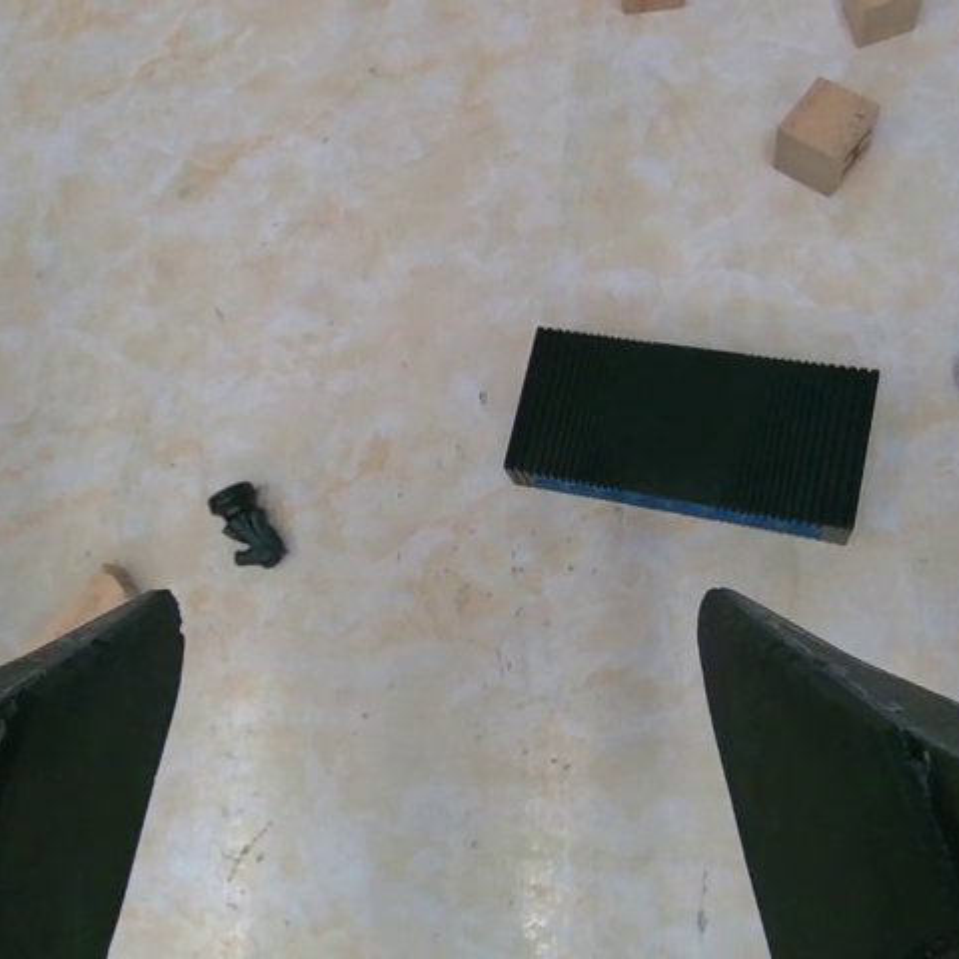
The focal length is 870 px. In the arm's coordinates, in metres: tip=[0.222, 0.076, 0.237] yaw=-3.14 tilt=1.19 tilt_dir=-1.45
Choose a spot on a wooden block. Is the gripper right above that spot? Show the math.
Wooden block: pixel (824, 140)
Spot straight below the gripper: (604, 692)
Error right in the picture ≈ 0.106 m
Error up in the picture ≈ 0.221 m
Picture right, in the arm's axes = (cos(yaw), sin(yaw)) = (cos(-3.14), sin(-3.14)) = (-1.000, -0.002)
Picture up, in the arm's axes = (-sin(yaw), cos(yaw)) = (0.002, -1.000)
Move = error right * picture right + error up * picture up = 0.106 * (-1.000, -0.002) + 0.221 * (0.002, -1.000) = (-0.106, -0.221) m
New position = tip + move = (0.222, 0.076) + (-0.106, -0.221) = (0.116, -0.145) m
Length of the move = sqrt((-0.106)^2 + (-0.221)^2) = 0.245 m
Lined up (within 0.02 m)? 0.245 >= 0.02, so no
